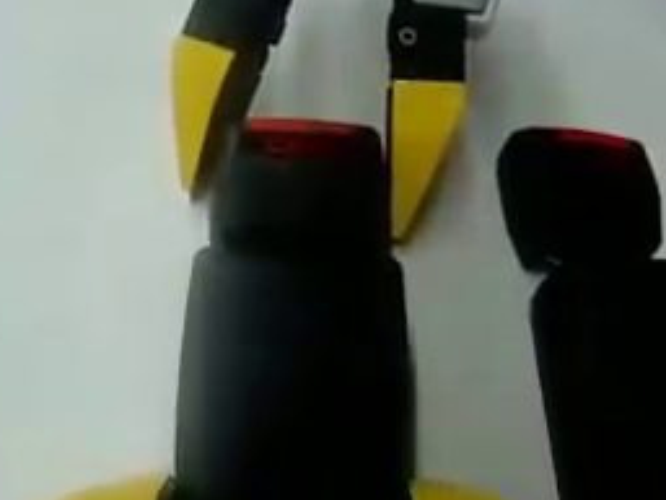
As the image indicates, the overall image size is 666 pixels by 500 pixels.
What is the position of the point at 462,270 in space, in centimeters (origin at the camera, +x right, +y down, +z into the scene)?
(4.0, 0.7, 16.6)

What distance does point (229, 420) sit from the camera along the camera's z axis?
0.347 feet

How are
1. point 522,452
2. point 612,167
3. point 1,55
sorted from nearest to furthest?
point 522,452 < point 612,167 < point 1,55

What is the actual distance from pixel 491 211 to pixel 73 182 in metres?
0.142

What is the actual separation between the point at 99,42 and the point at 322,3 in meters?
0.108

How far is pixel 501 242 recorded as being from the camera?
173 millimetres

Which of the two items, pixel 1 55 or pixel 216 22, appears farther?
pixel 1 55

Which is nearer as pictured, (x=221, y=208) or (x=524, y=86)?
(x=221, y=208)

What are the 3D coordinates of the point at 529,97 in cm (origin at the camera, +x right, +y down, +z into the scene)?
(8.6, -6.4, 22.1)

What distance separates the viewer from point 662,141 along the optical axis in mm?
216

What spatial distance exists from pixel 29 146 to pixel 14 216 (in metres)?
0.034

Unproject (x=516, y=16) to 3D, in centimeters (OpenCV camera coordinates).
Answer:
(10.0, -12.1, 26.0)

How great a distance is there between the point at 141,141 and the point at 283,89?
59mm

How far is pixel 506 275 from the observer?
0.166 meters

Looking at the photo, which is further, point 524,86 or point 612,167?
point 524,86

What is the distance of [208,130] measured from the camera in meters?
0.166

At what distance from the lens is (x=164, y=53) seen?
0.217m

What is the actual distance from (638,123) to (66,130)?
245 millimetres

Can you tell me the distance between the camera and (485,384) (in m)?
0.145

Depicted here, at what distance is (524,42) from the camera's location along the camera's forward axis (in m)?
0.246

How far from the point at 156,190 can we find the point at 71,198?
0.030 meters

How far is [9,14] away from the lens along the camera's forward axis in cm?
23.5

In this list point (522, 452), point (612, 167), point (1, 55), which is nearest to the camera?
point (522, 452)
